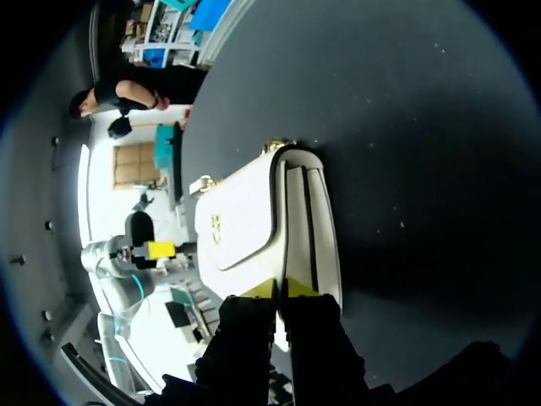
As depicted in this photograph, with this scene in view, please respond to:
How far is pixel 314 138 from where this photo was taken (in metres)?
0.124

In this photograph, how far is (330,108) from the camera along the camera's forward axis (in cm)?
10.8

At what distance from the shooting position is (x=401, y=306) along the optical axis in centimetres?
8.0

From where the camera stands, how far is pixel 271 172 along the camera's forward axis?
0.107 m

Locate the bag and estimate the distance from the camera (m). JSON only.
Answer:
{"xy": [254, 212], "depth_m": 0.113}

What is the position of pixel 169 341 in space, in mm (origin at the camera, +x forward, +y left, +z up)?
(2264, 2128, -2520)

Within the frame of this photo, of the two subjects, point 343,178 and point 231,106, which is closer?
point 343,178

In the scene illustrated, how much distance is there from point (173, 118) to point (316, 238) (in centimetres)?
369.4

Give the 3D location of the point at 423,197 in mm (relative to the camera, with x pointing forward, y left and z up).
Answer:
(70, -73, 7)

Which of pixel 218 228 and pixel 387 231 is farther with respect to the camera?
pixel 218 228

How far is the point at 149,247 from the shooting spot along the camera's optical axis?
0.676 feet

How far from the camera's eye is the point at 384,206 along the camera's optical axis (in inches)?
3.53

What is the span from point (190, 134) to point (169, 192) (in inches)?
48.20

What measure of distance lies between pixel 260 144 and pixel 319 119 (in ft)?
0.269

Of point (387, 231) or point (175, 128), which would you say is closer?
point (387, 231)

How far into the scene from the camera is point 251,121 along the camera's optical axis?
0.636ft

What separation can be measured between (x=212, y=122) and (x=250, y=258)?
31.2 cm

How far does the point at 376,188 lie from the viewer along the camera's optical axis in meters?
0.092
